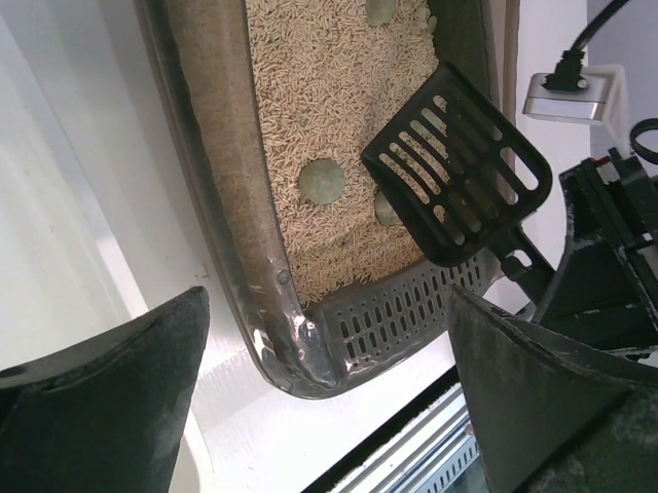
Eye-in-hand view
Question: farther from camera: the slotted strip at pixel (x=402, y=308) or the point at (x=427, y=430)?
[1] the point at (x=427, y=430)
[2] the slotted strip at pixel (x=402, y=308)
Answer: 1

Question: In terms of distance from the camera, does the point at (x=378, y=273) exceed the point at (x=82, y=142)?
[1] No
[2] Yes
Answer: 2

Question: Could you tell me how far apart the slotted strip at pixel (x=402, y=308) and the point at (x=427, y=430) really are?
[1] 48.0 cm
[2] 100.8 cm
[3] 10.9 cm
[4] 22.9 cm
Answer: 4

